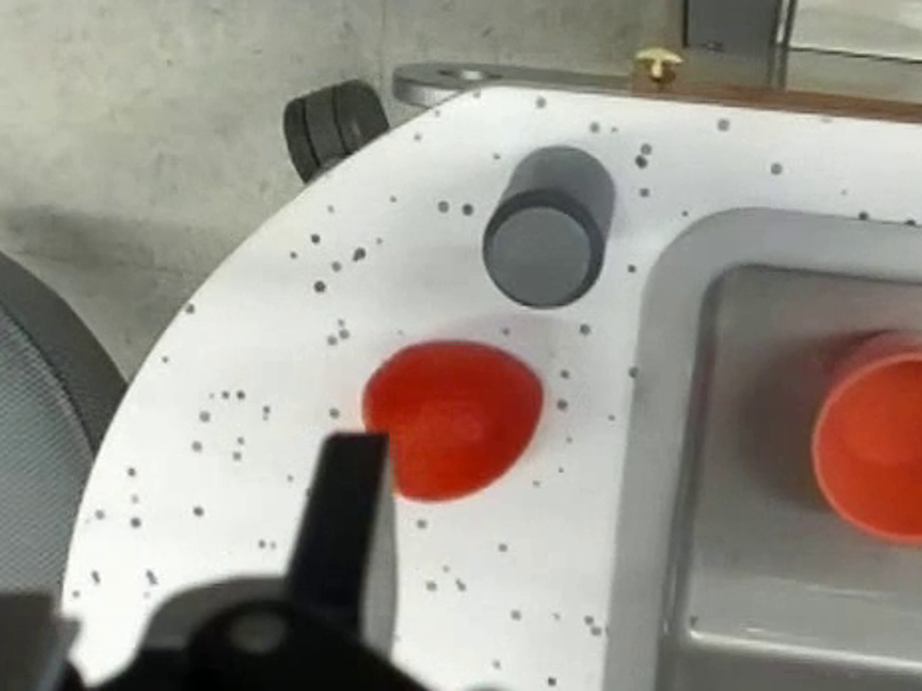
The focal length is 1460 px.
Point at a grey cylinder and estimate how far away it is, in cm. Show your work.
Location: (553, 211)
Endpoints: (492, 214), (607, 239)
Size in the image = sqrt((607 - 492)^2 + (239 - 214)^2) = 118 px
True size: about 2.6 cm
Distance from the camera = focal length * true size / size in the image = 1460 * 2.6 / 118 = 32.2 cm
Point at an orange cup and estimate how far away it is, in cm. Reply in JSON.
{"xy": [915, 425], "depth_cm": 43.2}
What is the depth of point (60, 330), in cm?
53.1
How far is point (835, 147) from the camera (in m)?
0.366
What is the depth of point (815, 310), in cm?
44.1
